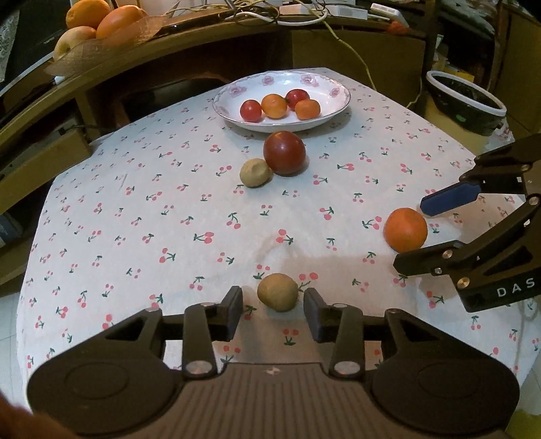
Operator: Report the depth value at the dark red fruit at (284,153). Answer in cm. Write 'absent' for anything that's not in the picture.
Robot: ~22.1 cm
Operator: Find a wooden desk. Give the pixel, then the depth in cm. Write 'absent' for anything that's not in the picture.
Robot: (142,57), 28.0 cm
